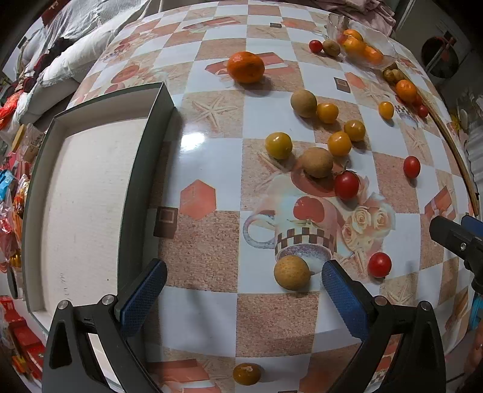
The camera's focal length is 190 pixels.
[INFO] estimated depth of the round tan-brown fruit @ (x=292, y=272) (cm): 11.6
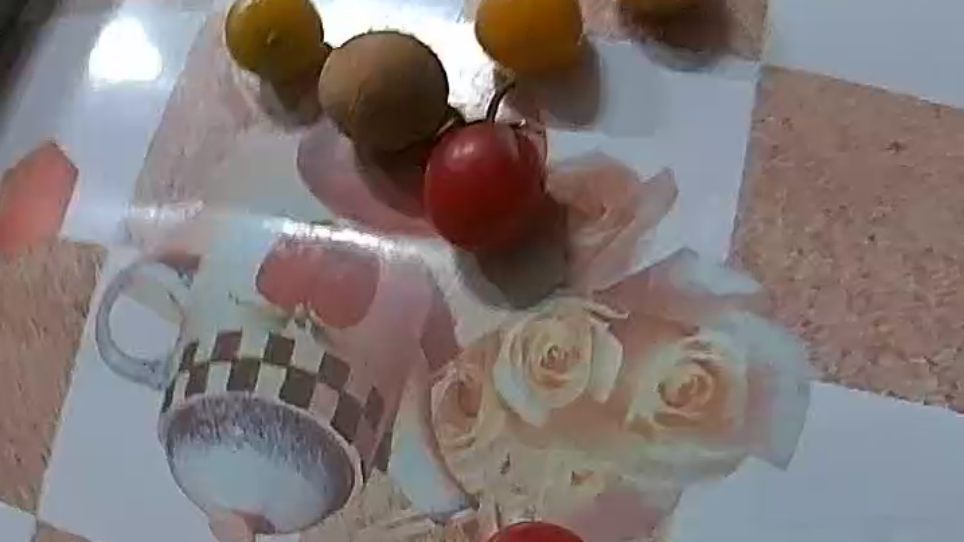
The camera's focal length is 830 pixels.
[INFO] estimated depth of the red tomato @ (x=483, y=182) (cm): 13.8
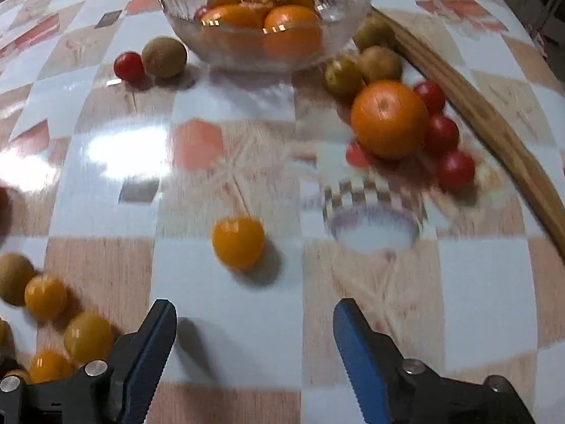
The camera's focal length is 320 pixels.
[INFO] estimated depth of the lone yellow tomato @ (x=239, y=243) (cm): 11.8
